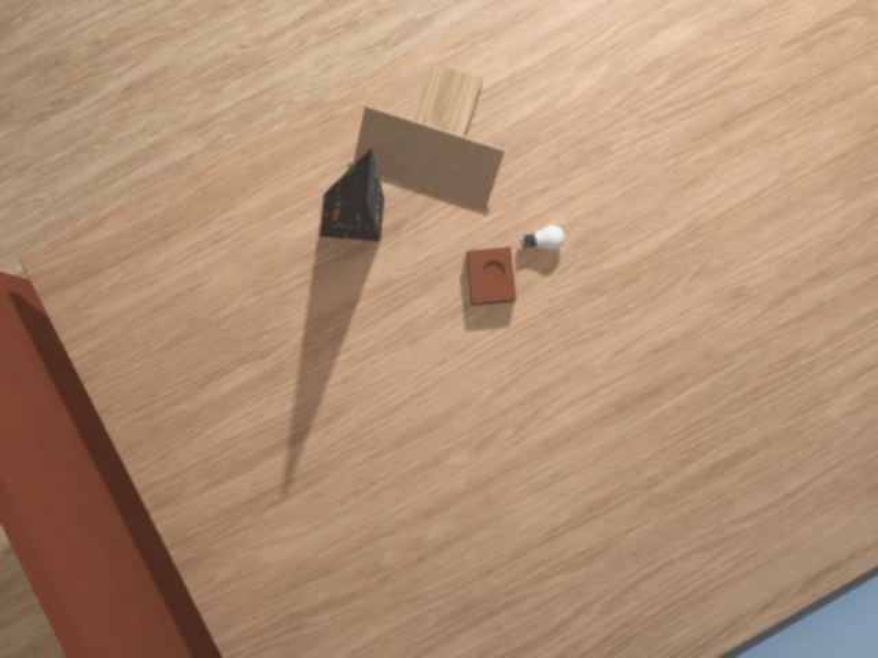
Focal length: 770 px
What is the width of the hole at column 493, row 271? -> 2.5 centimetres
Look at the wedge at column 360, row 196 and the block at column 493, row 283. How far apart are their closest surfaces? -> 10.0 centimetres
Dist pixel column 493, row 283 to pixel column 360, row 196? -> 20.7 centimetres
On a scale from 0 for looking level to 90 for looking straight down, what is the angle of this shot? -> 85°
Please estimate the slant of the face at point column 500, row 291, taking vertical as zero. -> 90°
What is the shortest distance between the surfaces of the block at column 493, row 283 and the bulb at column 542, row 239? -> 1.3 centimetres
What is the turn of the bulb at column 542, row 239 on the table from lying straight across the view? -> 7°
